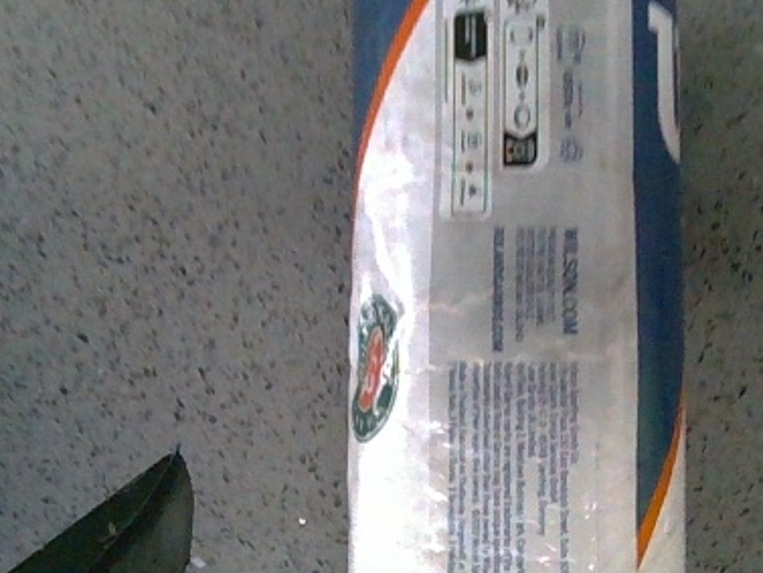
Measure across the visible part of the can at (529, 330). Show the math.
Actual span ≈ 6.9 cm
Opposite edges: (351, 330), (683, 330)
Apparent span = 683 - 351 = 332 px
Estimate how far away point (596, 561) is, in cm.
15.0
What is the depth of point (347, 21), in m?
0.236
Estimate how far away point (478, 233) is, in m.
0.152
